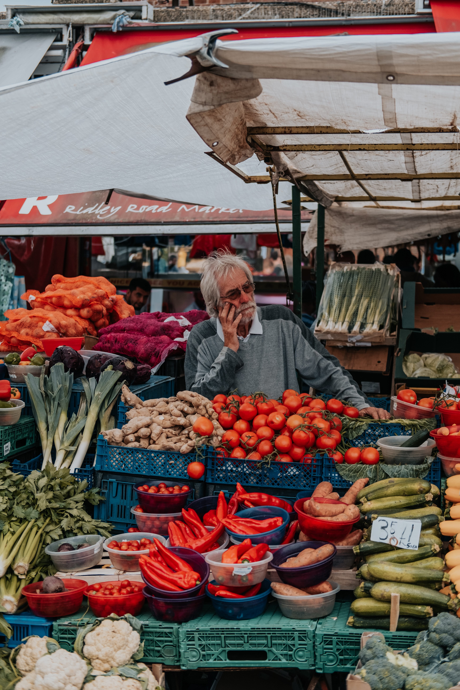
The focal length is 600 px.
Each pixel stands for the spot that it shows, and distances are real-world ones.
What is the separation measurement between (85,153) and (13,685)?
10.4 ft

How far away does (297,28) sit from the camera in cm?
762

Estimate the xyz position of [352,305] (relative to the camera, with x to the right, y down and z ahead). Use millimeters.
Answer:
(1332, -428, 6570)

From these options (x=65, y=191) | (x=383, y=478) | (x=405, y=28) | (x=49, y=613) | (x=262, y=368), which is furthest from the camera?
(x=405, y=28)

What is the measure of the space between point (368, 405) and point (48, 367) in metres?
2.32

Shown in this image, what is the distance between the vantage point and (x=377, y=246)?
25.5 feet

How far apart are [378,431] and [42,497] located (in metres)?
1.96

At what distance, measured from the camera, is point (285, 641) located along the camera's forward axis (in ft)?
8.33

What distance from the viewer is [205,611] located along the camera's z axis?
276cm

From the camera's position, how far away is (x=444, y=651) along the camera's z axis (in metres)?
2.35

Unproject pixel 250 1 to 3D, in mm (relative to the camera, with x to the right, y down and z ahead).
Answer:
(271, -4635, 8125)

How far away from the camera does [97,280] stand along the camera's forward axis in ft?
19.5

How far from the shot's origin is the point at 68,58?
819cm

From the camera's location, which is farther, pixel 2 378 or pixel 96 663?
pixel 2 378

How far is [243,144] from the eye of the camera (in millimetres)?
4008

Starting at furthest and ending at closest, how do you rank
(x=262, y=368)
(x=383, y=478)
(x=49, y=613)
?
(x=262, y=368) → (x=383, y=478) → (x=49, y=613)

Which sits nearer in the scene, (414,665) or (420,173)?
(414,665)

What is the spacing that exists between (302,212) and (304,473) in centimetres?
600

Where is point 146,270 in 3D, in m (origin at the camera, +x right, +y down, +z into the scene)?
(-1.60, -1.44, 11.59)

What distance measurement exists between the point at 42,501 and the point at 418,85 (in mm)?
2999

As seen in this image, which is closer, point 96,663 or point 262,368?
point 96,663

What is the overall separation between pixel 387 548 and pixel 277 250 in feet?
28.6

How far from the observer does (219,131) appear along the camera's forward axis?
3502mm
